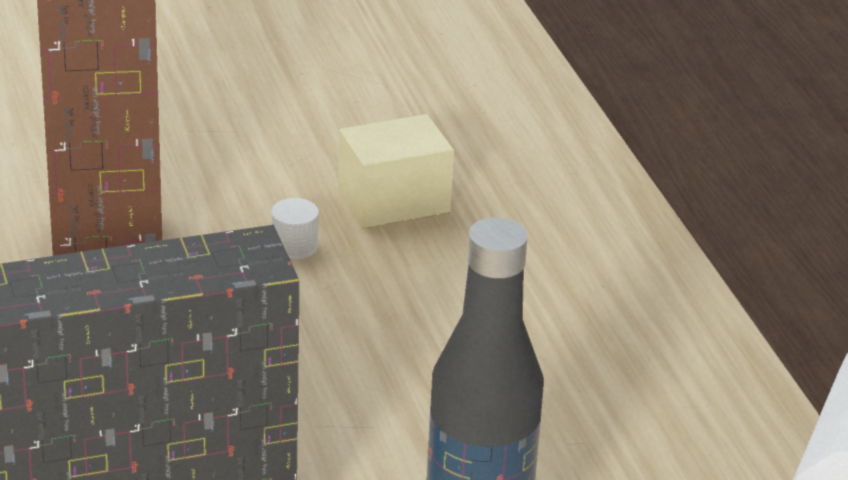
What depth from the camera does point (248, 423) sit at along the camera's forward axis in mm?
1244

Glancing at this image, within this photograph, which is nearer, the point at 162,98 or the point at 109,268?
the point at 109,268

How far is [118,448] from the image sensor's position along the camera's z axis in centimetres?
122.6

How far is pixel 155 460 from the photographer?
4.063 ft

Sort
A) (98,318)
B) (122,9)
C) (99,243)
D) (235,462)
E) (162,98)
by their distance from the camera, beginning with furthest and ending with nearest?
(162,98), (99,243), (122,9), (235,462), (98,318)

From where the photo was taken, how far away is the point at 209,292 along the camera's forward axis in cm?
118.7

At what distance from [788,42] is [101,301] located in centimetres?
213.7

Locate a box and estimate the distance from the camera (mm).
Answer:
(395, 170), 1560 mm

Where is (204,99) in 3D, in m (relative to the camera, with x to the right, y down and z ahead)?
(-0.164, -0.105, 1.710)

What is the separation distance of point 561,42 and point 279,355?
197.8 cm

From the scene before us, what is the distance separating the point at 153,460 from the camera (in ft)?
4.06

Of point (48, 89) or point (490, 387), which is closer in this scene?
point (490, 387)

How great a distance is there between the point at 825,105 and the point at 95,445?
1.98m

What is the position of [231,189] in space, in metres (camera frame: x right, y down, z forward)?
(-0.136, -0.036, 1.611)

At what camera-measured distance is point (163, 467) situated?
1.24m

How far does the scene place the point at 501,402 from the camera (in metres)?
1.20

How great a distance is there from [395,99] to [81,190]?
12.73 inches

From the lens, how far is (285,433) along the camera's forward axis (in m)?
1.26
